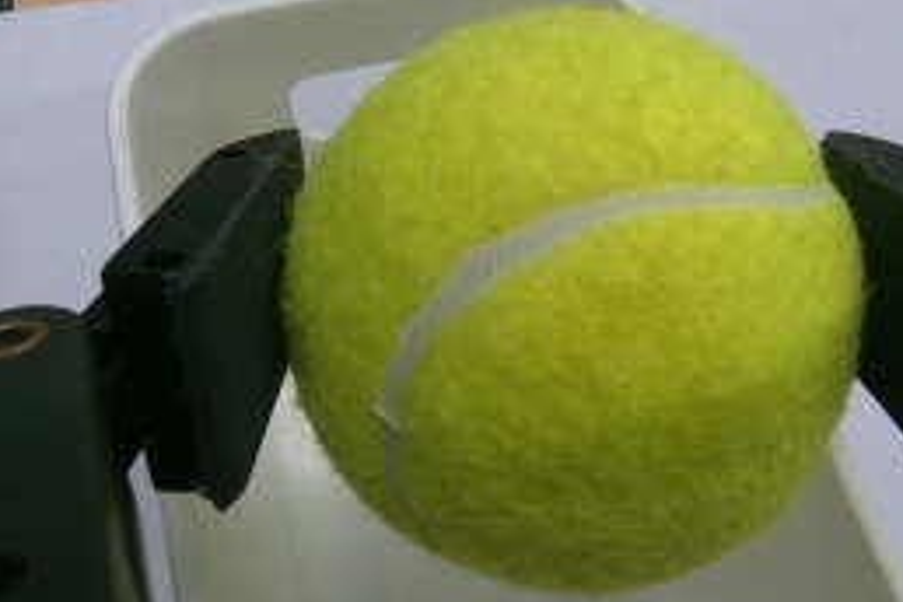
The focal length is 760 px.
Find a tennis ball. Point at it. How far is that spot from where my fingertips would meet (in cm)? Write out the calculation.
Where the fingertips would meet: pixel (544, 215), depth ~ 10.8 cm
Tennis ball: pixel (575, 257), depth ~ 7.4 cm
Forward = object depth - fingertip depth = 7.4 - 10.8 = -3.4 cm
Right of the fingertips ~ 0.2 cm
Down from the fingertips ~ 0.5 cm
Straight-line distance = sqrt(forward**2 + right**2 + down**2) = sqrt((-3.4)**2 + 0.2**2 + 0.5**2) = 3.4 cm
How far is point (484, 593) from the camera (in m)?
0.186
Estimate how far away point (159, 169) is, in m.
0.131
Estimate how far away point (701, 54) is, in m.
0.089
